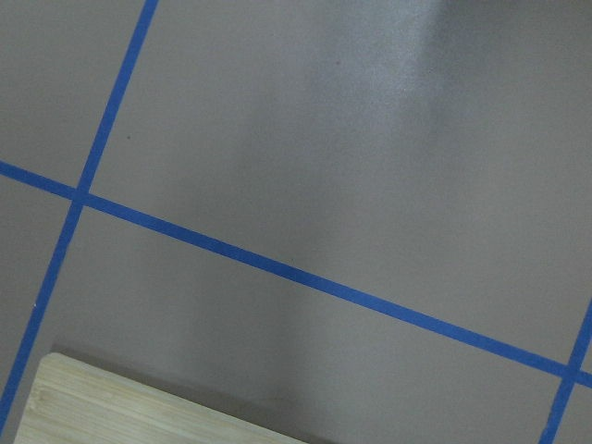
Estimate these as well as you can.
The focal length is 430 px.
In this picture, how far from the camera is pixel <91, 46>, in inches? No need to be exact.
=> 15 inches
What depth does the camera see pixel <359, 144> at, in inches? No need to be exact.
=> 15 inches
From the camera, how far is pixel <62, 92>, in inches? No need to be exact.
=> 15 inches
